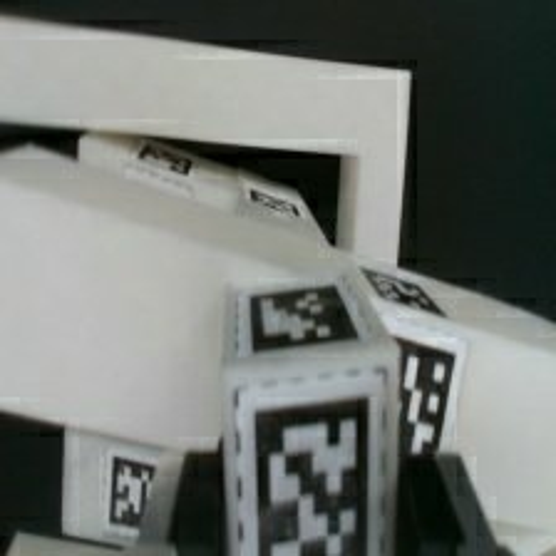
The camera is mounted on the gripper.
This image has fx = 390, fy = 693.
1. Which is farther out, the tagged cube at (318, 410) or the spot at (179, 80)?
The spot at (179, 80)
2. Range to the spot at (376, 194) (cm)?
16.7 centimetres
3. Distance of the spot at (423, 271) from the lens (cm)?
20.8 centimetres
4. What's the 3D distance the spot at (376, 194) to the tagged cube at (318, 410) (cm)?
10.9 centimetres
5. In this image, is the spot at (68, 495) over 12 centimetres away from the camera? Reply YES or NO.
YES
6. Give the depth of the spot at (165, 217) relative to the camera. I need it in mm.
102 millimetres
